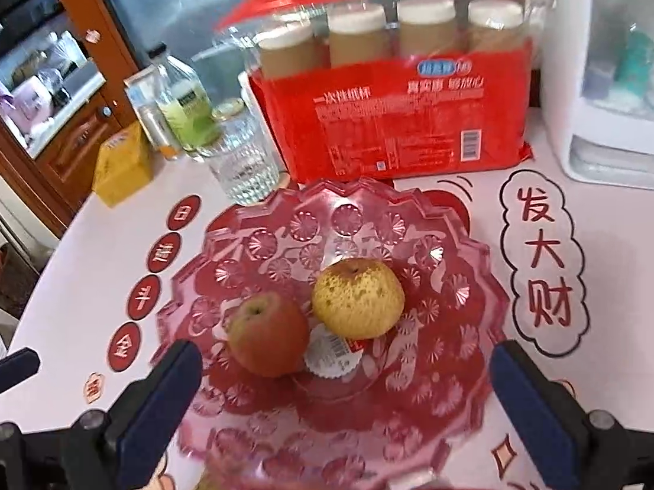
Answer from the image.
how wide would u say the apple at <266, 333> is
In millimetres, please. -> 65 millimetres
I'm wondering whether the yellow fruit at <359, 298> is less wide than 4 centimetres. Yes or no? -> no
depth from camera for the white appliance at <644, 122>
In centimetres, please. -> 25 centimetres
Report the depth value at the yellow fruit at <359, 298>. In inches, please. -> 10 inches
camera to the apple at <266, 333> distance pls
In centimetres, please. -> 27 centimetres
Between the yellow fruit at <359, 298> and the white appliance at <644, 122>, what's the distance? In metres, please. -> 0.32 metres
